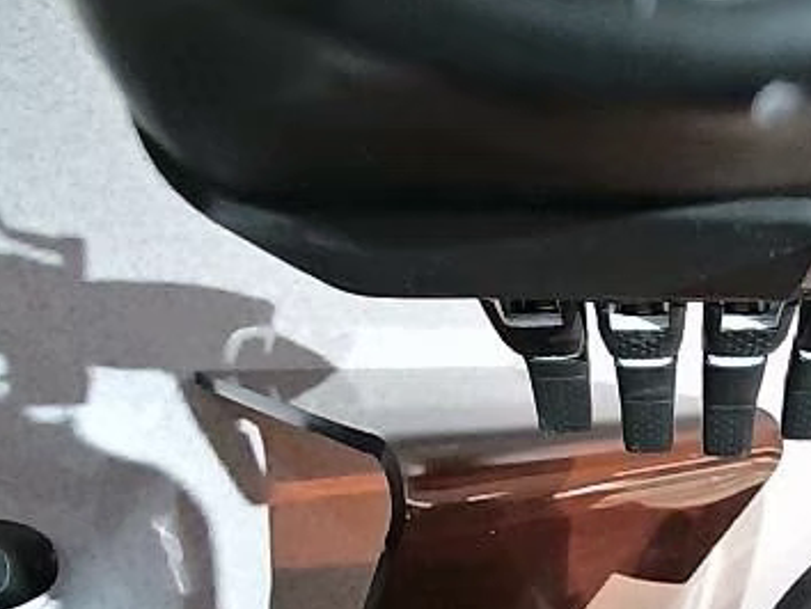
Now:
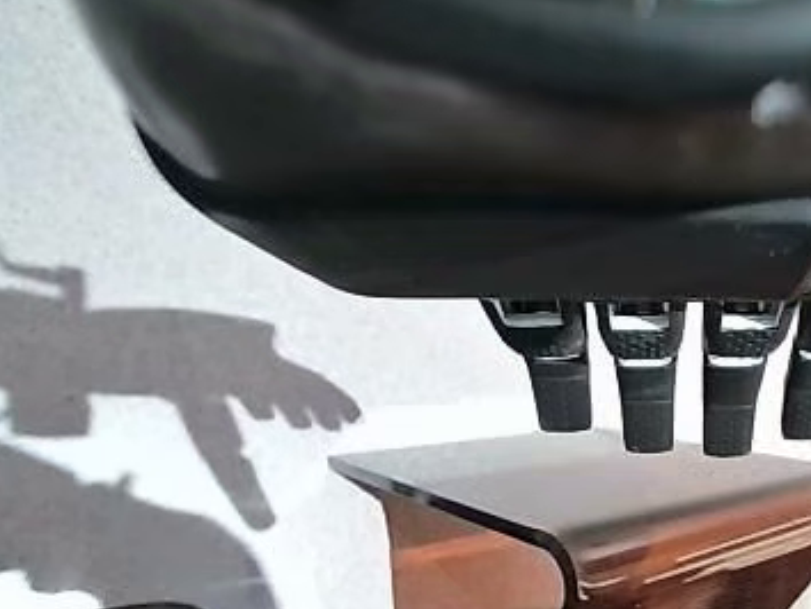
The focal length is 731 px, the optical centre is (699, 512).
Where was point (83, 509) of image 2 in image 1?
out of view
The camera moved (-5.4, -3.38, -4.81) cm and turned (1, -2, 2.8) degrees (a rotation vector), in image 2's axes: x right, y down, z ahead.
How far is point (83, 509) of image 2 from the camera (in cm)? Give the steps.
Match in image 1: out of view, so can't triangulate
Estimated depth ≈ 52.2 cm
